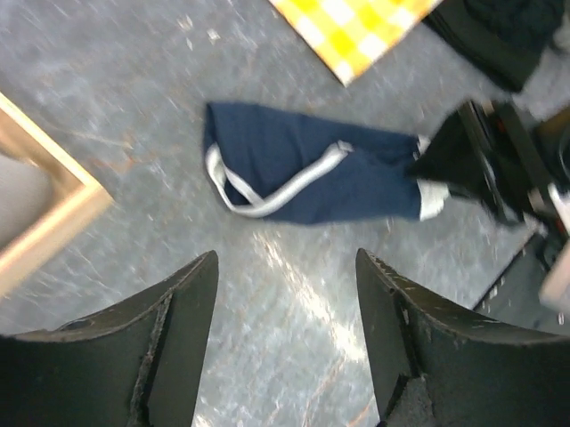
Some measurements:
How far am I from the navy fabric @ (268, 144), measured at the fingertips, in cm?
16
